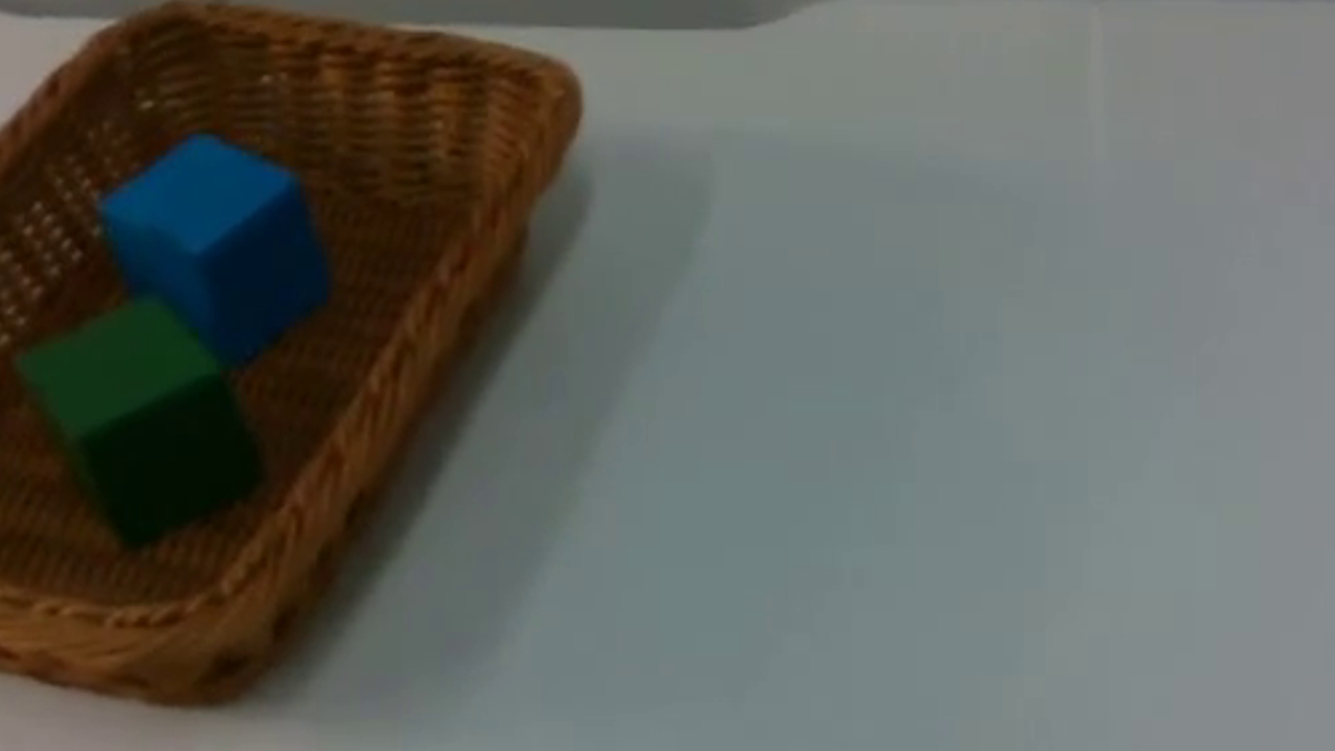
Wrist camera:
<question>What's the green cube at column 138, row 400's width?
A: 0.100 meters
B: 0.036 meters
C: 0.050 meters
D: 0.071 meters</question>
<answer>C</answer>
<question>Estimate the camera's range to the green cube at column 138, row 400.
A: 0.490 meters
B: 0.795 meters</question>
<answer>A</answer>
